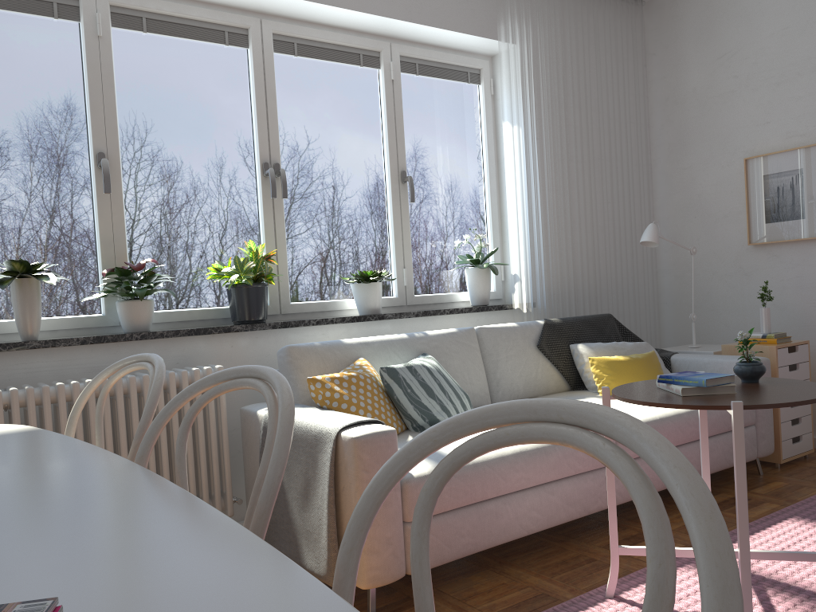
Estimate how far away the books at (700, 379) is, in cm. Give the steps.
Opposite edges: (657, 376), (734, 380)
Actual size ≈ 23.3 cm
Size in pixels = √((734 - 657)² + (380 - 376)²) = 77 px
Focal length ≈ 710 px
Depth = focal length · actual size / size in pixels = 710 · 23.3 / 77 = 214.8 cm
